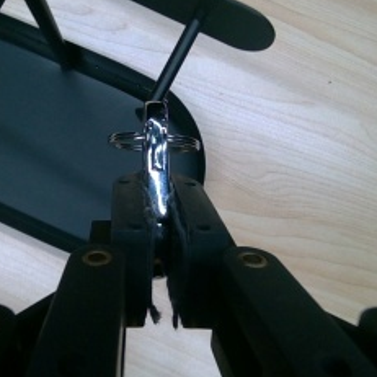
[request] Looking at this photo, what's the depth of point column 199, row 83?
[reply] It's 320 millimetres away.
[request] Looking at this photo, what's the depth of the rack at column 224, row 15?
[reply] It's 118 millimetres away.
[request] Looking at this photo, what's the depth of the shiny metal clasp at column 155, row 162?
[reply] It's 92 millimetres away.
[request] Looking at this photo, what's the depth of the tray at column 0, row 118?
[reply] It's 289 millimetres away.
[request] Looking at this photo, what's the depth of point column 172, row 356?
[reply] It's 310 millimetres away.
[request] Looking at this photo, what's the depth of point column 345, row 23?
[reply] It's 340 millimetres away.
